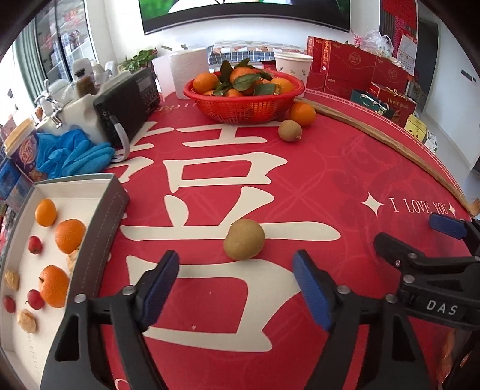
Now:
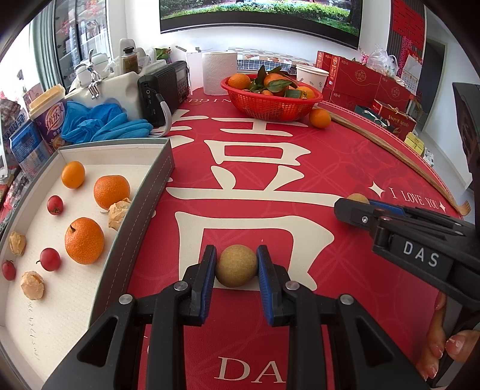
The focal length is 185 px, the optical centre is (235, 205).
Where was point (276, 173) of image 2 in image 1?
[238, 198]
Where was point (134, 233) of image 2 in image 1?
[87, 284]
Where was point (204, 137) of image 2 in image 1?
[164, 156]
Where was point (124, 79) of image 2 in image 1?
[80, 104]
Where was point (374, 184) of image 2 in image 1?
[370, 197]
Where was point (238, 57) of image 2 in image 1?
[225, 50]
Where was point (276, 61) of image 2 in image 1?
[265, 50]
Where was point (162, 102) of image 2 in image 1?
[116, 124]
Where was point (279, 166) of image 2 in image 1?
[243, 187]
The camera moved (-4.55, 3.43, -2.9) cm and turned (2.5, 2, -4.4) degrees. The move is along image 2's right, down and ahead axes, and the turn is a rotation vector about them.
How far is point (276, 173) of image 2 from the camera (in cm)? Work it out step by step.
Match in image 1: (238, 198)
Lens distortion: small
Without the rotation = (238, 198) rotated by (-2.5, -2, 4.4) degrees = (232, 206)
Disparity in x = 232 - 276 = -44 px
Pixels from centre = 232 - 235 = -3 px
Depth = (focal length * move right - pixels from centre * move ahead) / disparity = (185 * (-4.55) - (-3) * (-2.9)) / (-44) = (-841.75 - 8.7) / (-44) = -850.45 / (-44) = 19.3 cm
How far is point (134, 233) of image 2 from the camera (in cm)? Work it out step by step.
Match in image 1: (87, 284)
Lens distortion: too large to triangulate
Depth ≈ 11.8 cm
